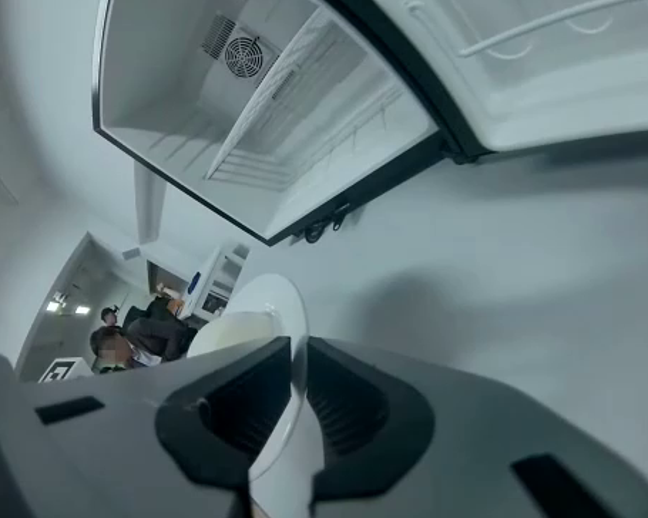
**closer to camera: the spot at (167, 239) or the spot at (331, 37)?**
the spot at (331, 37)

**How far off is the spot at (325, 320) from whoever took this picture (inches)? Roughly is fine. Say it as you would aloud.**
eleven inches

**Please determine how far apart the spot at (333, 171) and the spot at (212, 181) are. Measure in inches. Roughly is fine. Say it as you would aloud.**
ten inches

**Which is nearer to us in this shot, the spot at (333, 171) or the spot at (497, 174)?**
the spot at (497, 174)

**Depth estimate for the spot at (212, 181), please. Measure in inches. Roughly is fine. Say it as you would aloud.**
fifteen inches

**How far apart are the spot at (497, 174) and the spot at (116, 195) in real space, point to point (inches)? Roughly is fine. Say it as you would aloud.**
eighty-one inches

